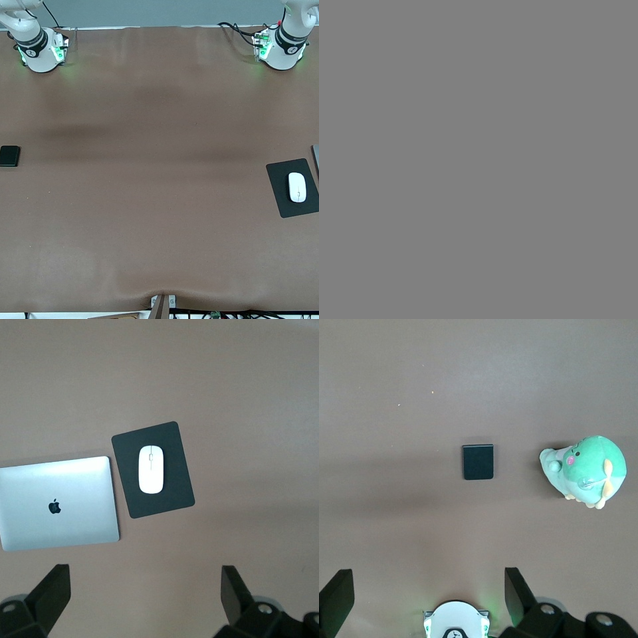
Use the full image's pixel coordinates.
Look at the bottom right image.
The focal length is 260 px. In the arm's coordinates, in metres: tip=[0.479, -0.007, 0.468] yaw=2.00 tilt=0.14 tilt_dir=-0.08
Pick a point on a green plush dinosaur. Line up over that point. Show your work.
Green plush dinosaur: pixel (584, 470)
Where the gripper would land: (453, 457)
Gap right in the image: about 0.234 m
Gap up in the image: about 0.002 m
Image right, in the arm's axes = (cos(yaw), sin(yaw)) = (cos(2.00), sin(2.00)) = (-0.416, 0.909)
Image up, in the arm's axes = (-sin(yaw), cos(yaw)) = (-0.909, -0.416)
Move = gap right * image right + gap up * image up = 0.234 * (-0.416, 0.909) + 0.002 * (-0.909, -0.416) = (-0.099, 0.212) m
Goal = tip + move = (0.479, -0.007) + (-0.099, 0.212) = (0.380, 0.205) m
Distance to move = sqrt((-0.099)^2 + 0.212^2) = 0.234 m
Lined up already (within 0.02 m)? 0.234 >= 0.02, so no
